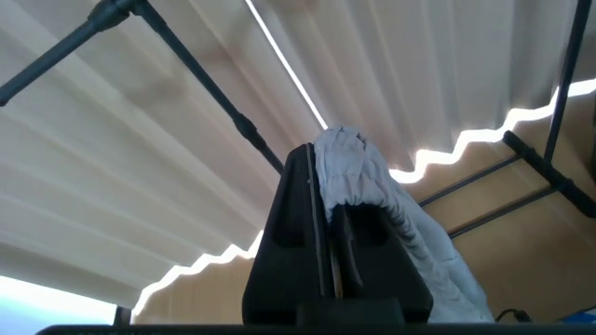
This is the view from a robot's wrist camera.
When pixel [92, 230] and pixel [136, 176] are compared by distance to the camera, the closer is pixel [136, 176].
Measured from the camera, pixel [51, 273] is 1.36 m away.
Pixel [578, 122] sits 1.19 m from the camera.
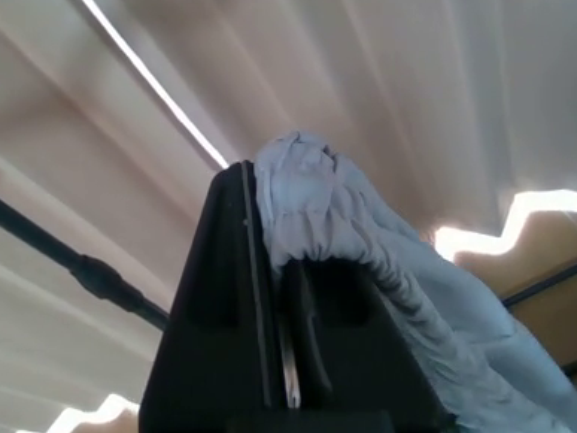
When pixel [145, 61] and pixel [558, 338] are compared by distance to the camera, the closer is pixel [145, 61].
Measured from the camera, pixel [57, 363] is 1.17 m away.
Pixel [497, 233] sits 1.27 m from the camera.
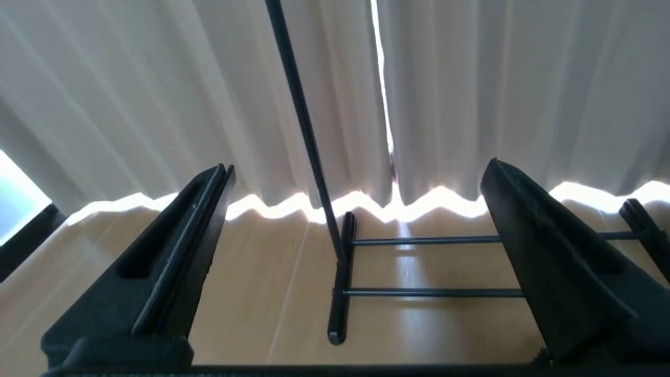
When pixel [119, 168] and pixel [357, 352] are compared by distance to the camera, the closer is pixel [357, 352].
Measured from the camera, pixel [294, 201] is 1.26 m away.
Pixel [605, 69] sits 0.80 m from the camera.
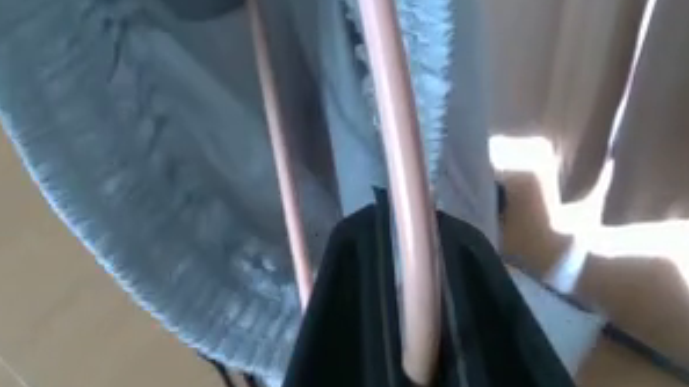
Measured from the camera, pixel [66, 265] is 1.36 m away.
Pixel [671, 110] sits 1.01 m from the camera.
